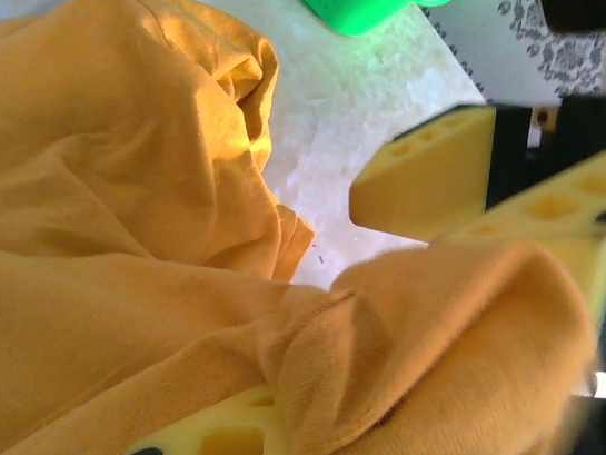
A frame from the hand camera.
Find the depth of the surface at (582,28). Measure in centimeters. Approximately 13.9 cm.
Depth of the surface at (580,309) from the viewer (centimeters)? Roughly 6.6 cm from the viewpoint.
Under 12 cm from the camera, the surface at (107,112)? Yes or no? No
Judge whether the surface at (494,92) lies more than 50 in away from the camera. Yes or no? No
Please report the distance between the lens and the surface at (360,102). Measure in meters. Roughly 0.409 m from the viewpoint.
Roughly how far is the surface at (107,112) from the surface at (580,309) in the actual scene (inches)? They're about 10.4 in apart.
